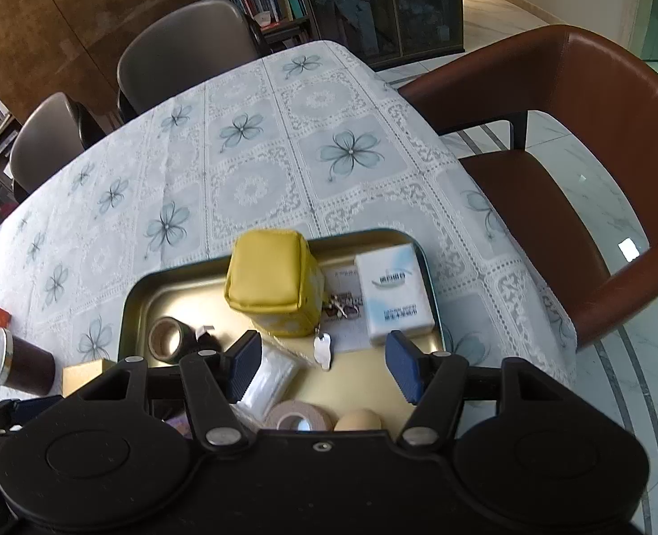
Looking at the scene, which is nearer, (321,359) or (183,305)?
(321,359)

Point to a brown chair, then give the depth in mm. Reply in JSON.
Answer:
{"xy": [589, 147], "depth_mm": 504}

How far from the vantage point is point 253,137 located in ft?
1.445

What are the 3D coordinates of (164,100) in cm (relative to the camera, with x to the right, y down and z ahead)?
(-58.1, -59.1, 97.9)

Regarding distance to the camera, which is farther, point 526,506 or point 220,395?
point 220,395

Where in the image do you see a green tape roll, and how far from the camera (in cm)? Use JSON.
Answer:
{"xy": [166, 340], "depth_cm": 31.8}

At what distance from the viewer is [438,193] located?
33.0 cm

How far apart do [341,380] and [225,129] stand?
0.402 metres

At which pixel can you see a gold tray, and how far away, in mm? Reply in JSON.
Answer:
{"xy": [141, 291], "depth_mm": 329}

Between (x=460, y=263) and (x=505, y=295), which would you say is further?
(x=460, y=263)

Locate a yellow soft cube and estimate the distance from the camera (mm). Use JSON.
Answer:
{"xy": [276, 277], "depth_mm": 240}

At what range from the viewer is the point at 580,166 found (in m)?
1.131

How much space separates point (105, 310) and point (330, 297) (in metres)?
0.298

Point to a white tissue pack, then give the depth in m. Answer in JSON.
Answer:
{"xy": [394, 293], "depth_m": 0.261}

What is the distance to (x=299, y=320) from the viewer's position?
0.256 meters

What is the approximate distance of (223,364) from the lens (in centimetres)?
9.9

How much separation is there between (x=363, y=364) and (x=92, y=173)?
24.85 inches

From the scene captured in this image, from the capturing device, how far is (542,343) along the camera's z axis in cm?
23.7

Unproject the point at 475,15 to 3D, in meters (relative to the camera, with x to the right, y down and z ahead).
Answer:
(1.136, -1.912, 1.842)

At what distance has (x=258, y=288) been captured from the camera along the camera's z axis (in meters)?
0.241

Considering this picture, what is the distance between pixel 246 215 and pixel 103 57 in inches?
59.66

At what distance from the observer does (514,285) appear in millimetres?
266
